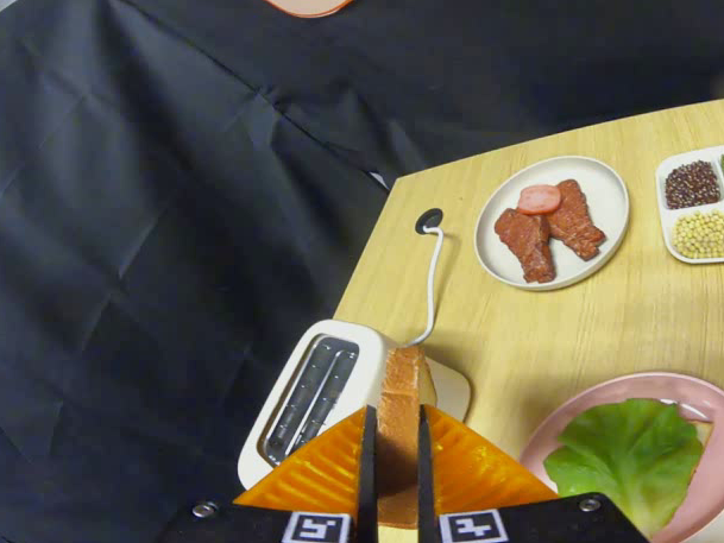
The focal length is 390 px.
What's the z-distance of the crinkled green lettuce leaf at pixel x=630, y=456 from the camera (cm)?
about 21.3 cm
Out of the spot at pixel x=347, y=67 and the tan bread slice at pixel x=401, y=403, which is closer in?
the tan bread slice at pixel x=401, y=403
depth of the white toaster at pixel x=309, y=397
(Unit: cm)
about 33.0 cm
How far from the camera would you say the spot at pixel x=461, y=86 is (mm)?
about 654 mm
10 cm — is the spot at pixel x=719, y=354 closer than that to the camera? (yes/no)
no
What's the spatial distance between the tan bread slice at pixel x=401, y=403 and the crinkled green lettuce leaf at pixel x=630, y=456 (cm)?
about 22.7 cm
